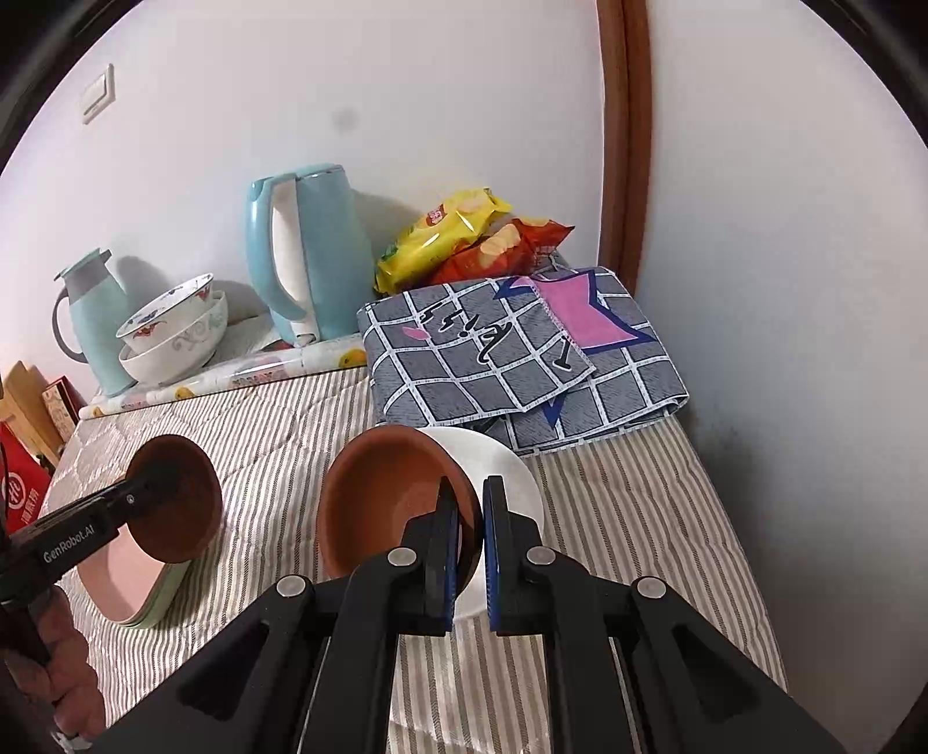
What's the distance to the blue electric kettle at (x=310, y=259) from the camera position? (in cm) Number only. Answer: 32.8
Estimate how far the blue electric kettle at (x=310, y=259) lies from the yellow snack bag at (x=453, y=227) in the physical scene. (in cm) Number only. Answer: 16.3
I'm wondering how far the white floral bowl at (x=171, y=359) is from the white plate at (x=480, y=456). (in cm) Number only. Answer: 40.4
